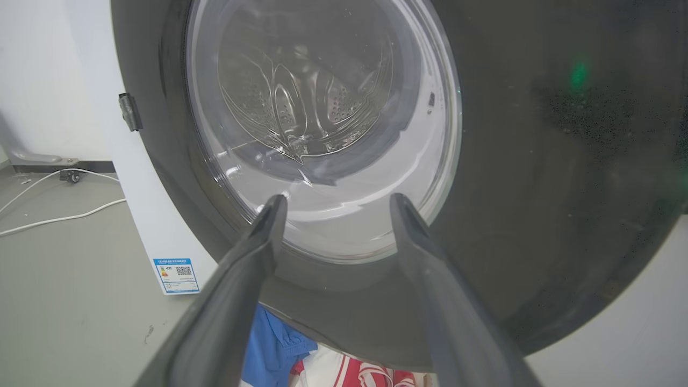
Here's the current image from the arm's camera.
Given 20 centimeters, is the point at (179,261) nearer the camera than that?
no
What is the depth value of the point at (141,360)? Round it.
49 centimeters
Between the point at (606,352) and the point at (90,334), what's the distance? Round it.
116 centimeters
